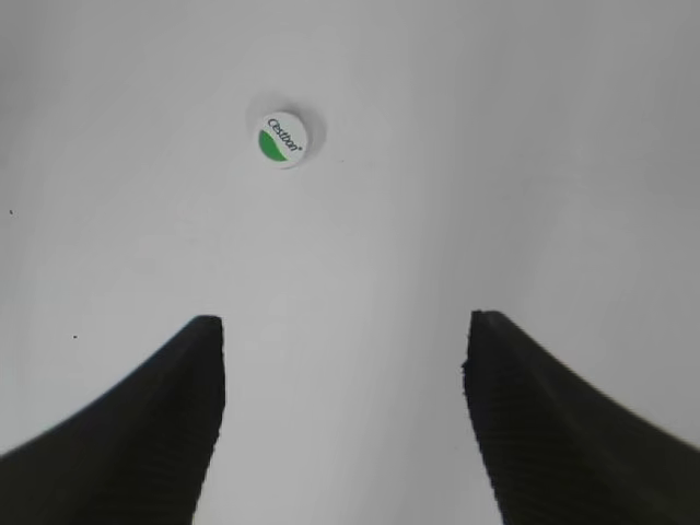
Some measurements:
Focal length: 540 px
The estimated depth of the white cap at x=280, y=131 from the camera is 28.3cm.
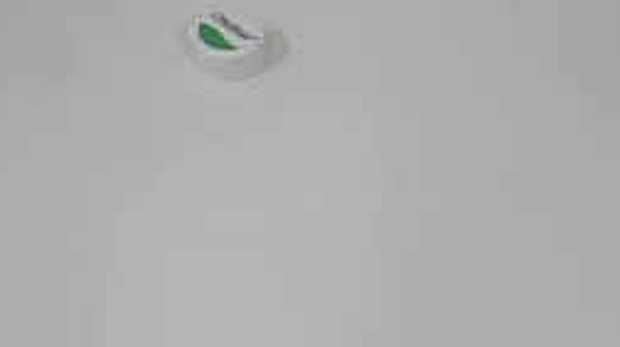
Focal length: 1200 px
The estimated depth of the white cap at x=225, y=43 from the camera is 49.4cm.
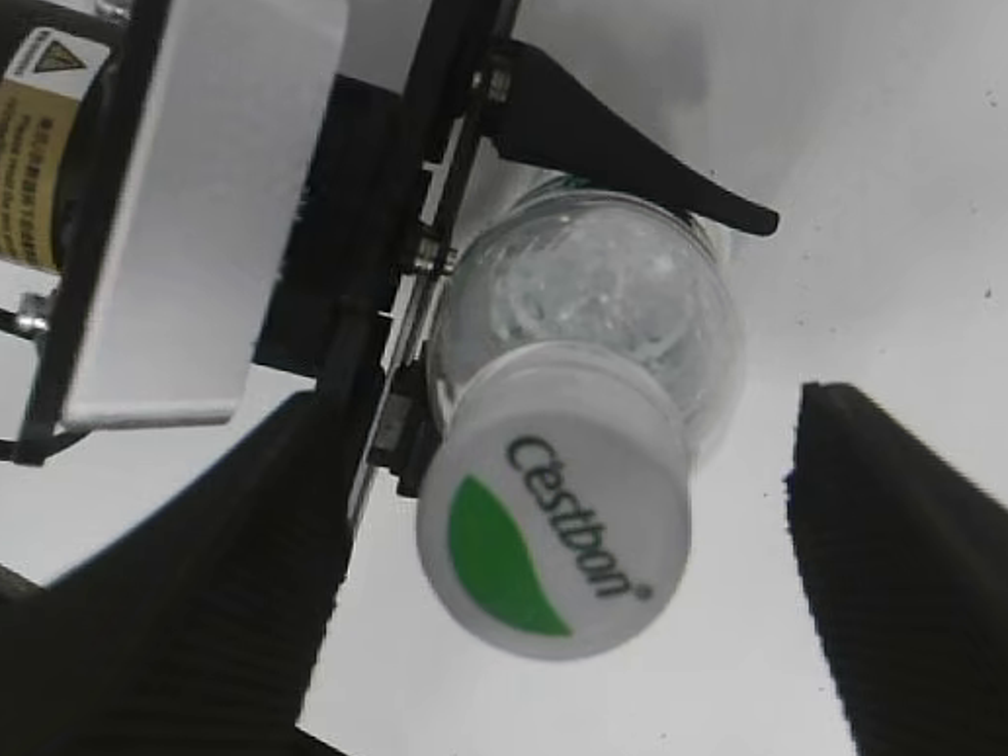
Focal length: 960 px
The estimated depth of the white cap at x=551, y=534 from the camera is 10.9cm.
